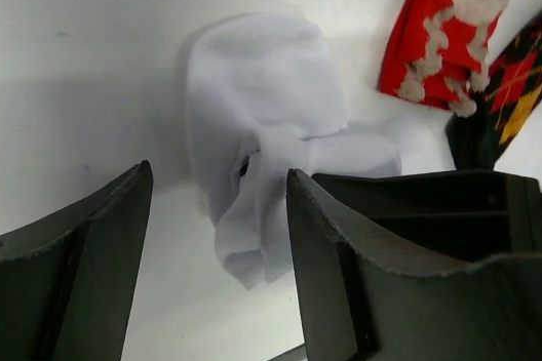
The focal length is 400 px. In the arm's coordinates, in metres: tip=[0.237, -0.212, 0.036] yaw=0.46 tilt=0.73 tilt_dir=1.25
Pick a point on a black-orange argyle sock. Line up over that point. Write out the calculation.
Black-orange argyle sock: at (529, 66)
Going straight down, the gripper lands at: (186, 148)
Offset right in the image ≈ 0.258 m
Offset up in the image ≈ 0.008 m
Image right, in the arm's axes = (cos(yaw), sin(yaw)) = (cos(0.46), sin(0.46)) = (0.896, 0.444)
Image up, in the arm's axes = (-sin(yaw), cos(yaw)) = (-0.444, 0.896)
Move = offset right * image right + offset up * image up = 0.258 * (0.896, 0.444) + 0.008 * (-0.444, 0.896) = (0.228, 0.122) m
Goal = tip + move = (0.237, -0.212) + (0.228, 0.122) = (0.465, -0.090) m
Length of the move = sqrt(0.228^2 + 0.122^2) = 0.259 m
Lined up already (within 0.02 m)? 0.259 >= 0.02, so no
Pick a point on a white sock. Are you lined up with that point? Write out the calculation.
White sock: at (267, 110)
Going straight down, the gripper lands at: (186, 148)
Offset right in the image ≈ 0.036 m
Offset up in the image ≈ 0.012 m
Image right, in the arm's axes = (cos(yaw), sin(yaw)) = (cos(0.46), sin(0.46)) = (0.896, 0.444)
Image up, in the arm's axes = (-sin(yaw), cos(yaw)) = (-0.444, 0.896)
Move = offset right * image right + offset up * image up = 0.036 * (0.896, 0.444) + 0.012 * (-0.444, 0.896) = (0.027, 0.027) m
Goal = tip + move = (0.237, -0.212) + (0.027, 0.027) = (0.264, -0.185) m
Length of the move = sqrt(0.027^2 + 0.027^2) = 0.038 m
Lined up (within 0.02 m)? 0.038 >= 0.02, so no
